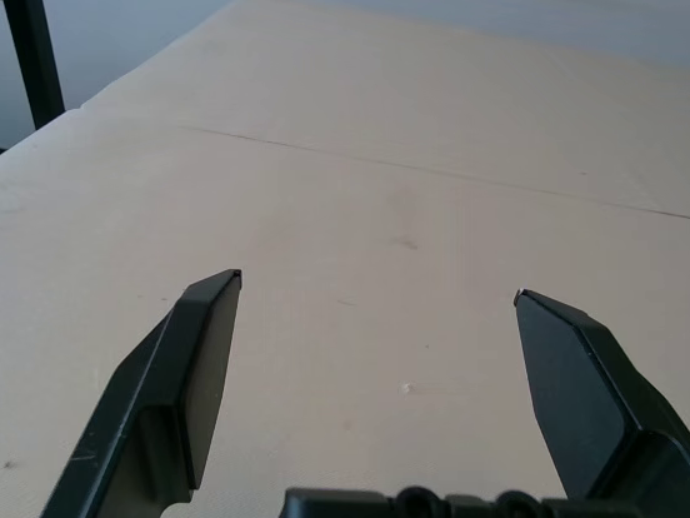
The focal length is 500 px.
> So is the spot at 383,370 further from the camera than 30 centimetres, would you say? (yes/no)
No
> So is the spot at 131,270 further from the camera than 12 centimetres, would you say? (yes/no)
Yes
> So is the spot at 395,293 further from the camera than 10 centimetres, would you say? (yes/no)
Yes
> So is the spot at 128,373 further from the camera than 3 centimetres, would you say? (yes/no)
Yes
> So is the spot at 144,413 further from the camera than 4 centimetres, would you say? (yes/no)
Yes
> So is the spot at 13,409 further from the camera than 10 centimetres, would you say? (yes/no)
Yes
